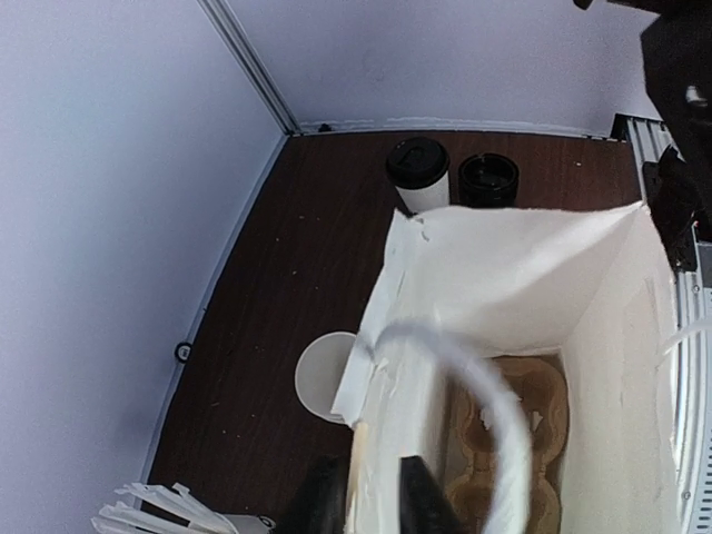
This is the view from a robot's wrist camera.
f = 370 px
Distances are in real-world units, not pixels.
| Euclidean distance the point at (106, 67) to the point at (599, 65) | 78.6cm. |
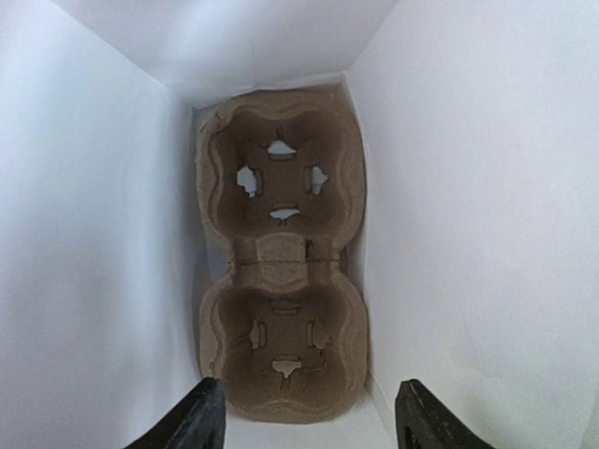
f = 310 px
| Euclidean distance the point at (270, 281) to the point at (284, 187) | 6.6cm. |
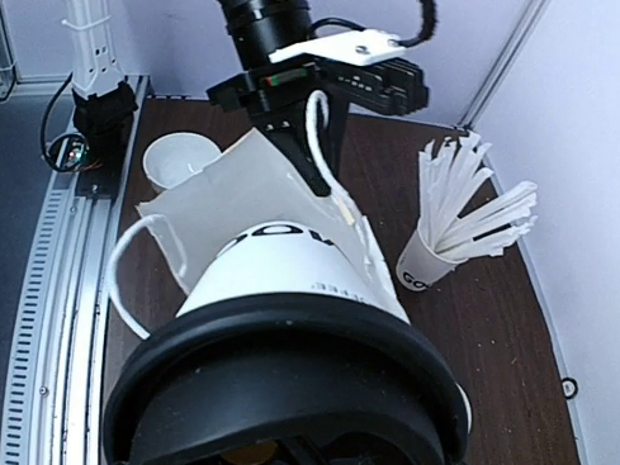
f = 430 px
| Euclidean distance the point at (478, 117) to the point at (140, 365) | 100.8cm. |
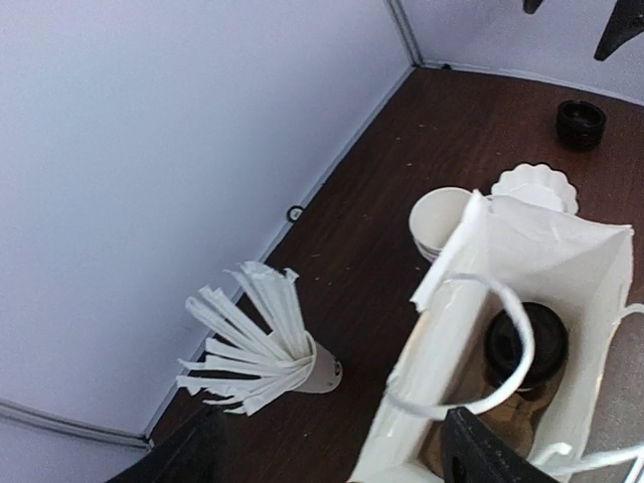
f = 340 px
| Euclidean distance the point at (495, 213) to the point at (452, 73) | 65.7cm. |
